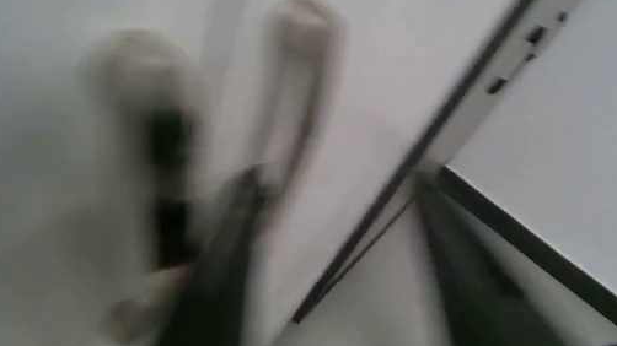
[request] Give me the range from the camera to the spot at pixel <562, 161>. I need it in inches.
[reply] 38.7
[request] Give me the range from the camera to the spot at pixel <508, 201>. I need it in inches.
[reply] 42.8
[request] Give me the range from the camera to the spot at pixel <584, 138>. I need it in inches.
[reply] 37.2
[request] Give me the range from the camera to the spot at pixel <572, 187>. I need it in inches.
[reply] 38.9
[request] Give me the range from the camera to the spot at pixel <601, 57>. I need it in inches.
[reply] 34.0
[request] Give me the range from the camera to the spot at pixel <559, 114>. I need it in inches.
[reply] 37.4
